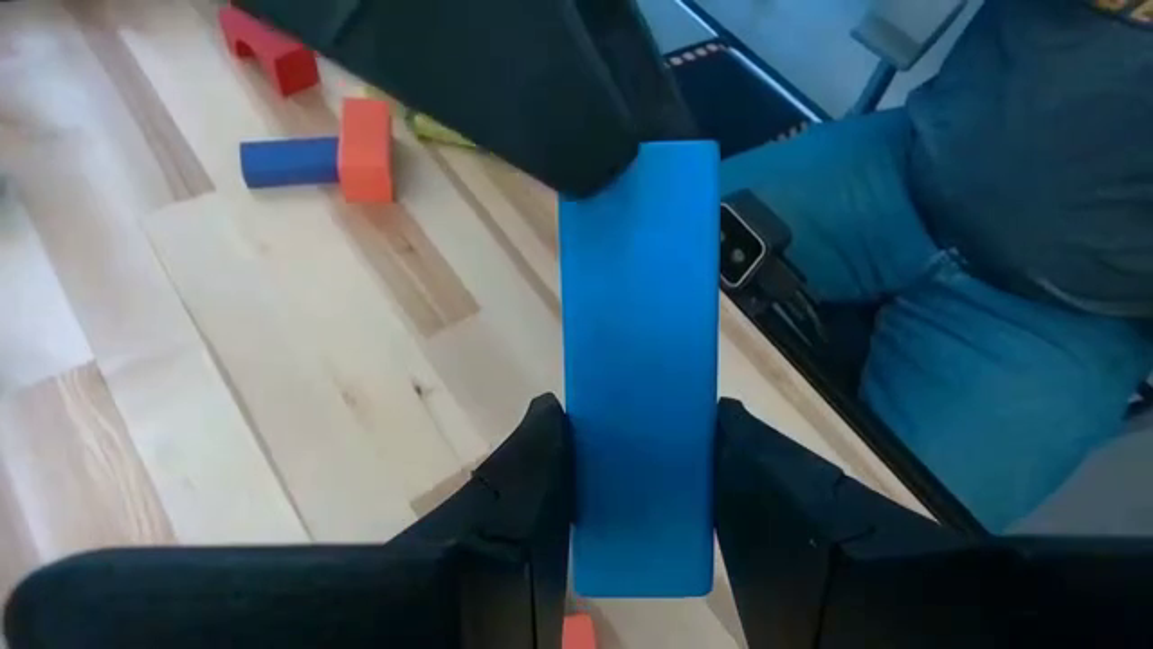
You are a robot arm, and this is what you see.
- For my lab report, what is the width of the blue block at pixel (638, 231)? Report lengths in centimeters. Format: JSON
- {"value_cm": 2.3}
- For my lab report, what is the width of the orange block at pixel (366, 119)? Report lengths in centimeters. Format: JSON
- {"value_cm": 2.9}
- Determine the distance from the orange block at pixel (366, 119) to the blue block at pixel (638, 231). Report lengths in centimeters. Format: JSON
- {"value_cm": 32.2}
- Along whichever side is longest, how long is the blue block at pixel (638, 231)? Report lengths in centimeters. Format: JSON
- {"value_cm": 7.2}
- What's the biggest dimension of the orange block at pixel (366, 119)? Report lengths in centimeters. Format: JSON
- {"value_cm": 6.7}
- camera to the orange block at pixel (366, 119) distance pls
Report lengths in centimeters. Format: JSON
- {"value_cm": 35.6}
